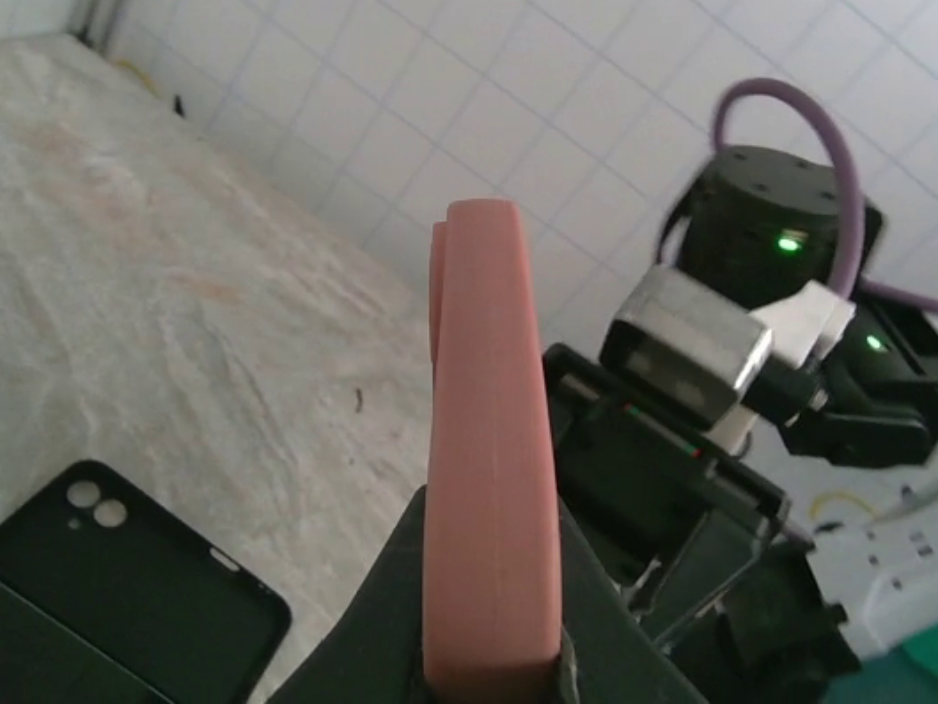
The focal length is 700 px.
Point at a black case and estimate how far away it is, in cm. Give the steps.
Location: (140, 587)
Opposite edges: (25, 504), (263, 669)
Span in the image = √((263 - 25)² + (669 - 504)²) = 290 px
Actual span ≈ 14.9 cm
Depth = focal length · actual span / span in the image = 700 · 14.9 / 290 = 36.0 cm
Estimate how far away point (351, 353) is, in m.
0.586
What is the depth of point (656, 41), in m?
0.630
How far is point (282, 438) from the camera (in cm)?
48.1
